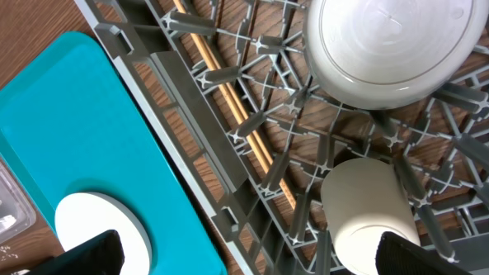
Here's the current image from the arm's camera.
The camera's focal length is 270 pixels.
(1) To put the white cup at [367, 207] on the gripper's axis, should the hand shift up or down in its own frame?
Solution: down
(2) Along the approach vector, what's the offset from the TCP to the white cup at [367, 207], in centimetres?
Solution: 8.2 centimetres
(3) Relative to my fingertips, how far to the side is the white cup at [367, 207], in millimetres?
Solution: right by 83 millimetres
